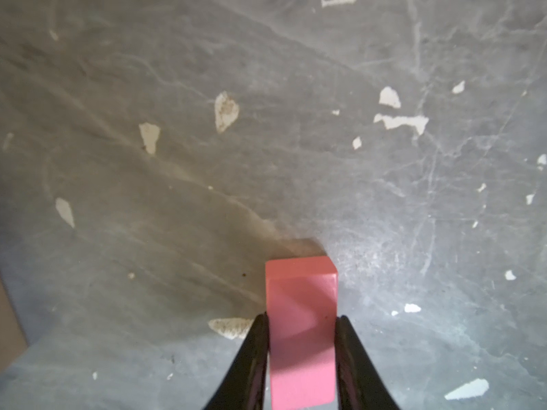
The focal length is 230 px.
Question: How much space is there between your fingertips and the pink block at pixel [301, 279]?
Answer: Around 0.9 inches to the pink block at pixel [301, 279].

